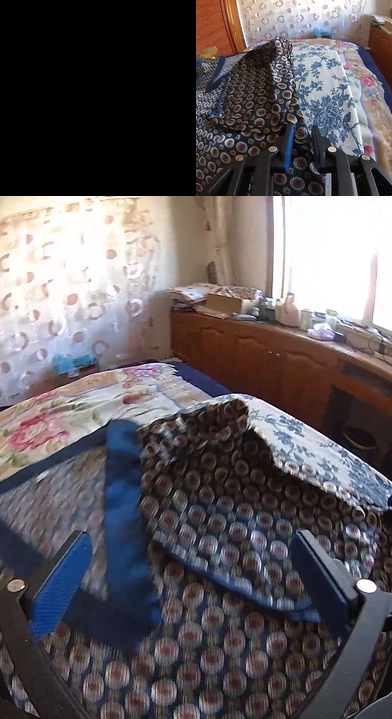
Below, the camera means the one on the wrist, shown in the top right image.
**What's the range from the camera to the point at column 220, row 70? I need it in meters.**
Roughly 0.339 meters from the viewpoint.

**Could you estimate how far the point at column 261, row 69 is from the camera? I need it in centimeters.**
Maybe 24.8 centimeters.

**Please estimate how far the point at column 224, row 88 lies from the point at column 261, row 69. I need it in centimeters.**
Somewhere around 10.7 centimeters.

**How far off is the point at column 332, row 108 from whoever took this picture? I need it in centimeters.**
About 17.1 centimeters.

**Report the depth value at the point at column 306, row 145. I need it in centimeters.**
About 12.2 centimeters from the camera.

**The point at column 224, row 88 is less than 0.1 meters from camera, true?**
no

